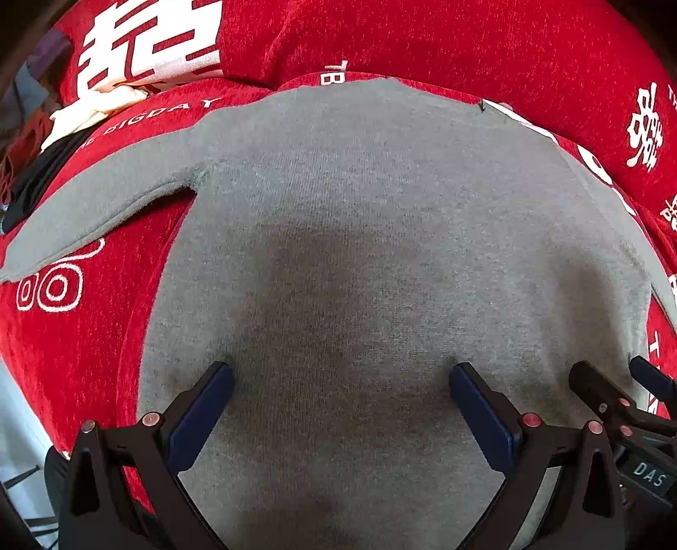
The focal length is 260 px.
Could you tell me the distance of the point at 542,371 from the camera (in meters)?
0.107

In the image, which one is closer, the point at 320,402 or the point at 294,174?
the point at 320,402

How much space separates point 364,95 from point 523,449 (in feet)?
0.959

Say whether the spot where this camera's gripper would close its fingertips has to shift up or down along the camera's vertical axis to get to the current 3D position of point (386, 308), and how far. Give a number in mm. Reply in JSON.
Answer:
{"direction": "up", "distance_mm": 25}

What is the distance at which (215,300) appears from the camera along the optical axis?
4.72 inches

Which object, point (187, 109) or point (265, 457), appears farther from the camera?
point (187, 109)

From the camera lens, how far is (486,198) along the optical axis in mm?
151

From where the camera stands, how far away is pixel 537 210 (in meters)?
0.152

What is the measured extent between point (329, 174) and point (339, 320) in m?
0.093

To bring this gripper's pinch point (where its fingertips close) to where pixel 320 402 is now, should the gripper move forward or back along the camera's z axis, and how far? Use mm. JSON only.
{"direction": "back", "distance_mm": 27}

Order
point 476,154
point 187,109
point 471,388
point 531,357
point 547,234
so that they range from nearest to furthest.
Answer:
point 471,388 → point 531,357 → point 547,234 → point 476,154 → point 187,109

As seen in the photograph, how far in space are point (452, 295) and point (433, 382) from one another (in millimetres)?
43

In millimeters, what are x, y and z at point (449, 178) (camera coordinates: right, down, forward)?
(75, -75, 157)

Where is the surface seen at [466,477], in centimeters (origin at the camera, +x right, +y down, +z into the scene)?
(6.0, 9.1, 9.0)

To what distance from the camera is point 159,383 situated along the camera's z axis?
4.10 inches

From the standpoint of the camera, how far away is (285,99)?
8.23 inches

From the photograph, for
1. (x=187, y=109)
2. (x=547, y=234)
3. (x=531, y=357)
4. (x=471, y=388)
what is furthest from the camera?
(x=187, y=109)

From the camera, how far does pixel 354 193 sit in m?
0.145

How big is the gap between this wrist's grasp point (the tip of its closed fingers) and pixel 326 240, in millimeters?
59

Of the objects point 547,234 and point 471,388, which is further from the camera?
point 547,234

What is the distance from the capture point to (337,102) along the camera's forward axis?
0.201m

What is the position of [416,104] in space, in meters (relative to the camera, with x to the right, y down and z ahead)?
(0.079, -0.191, 0.215)

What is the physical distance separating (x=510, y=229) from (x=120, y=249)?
286 mm

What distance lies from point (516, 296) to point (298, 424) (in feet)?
0.424

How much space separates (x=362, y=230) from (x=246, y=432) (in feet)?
0.375

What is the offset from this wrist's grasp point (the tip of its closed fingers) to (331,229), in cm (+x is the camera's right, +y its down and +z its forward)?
(-0.5, -6.5, 0.4)

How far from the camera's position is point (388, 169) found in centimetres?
15.6
